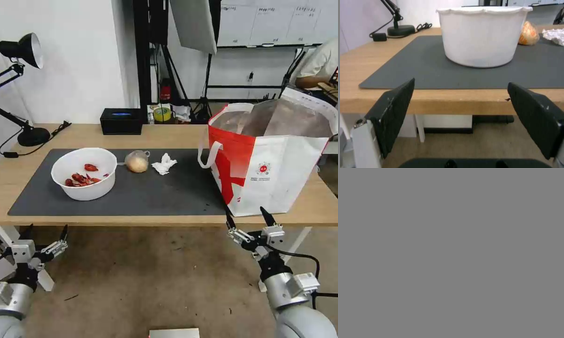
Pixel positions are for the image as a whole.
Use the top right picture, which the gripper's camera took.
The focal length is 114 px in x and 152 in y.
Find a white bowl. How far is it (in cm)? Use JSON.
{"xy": [482, 35], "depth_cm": 21.0}
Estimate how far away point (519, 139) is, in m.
1.047
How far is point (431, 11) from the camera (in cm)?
74.8
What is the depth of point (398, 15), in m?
0.591
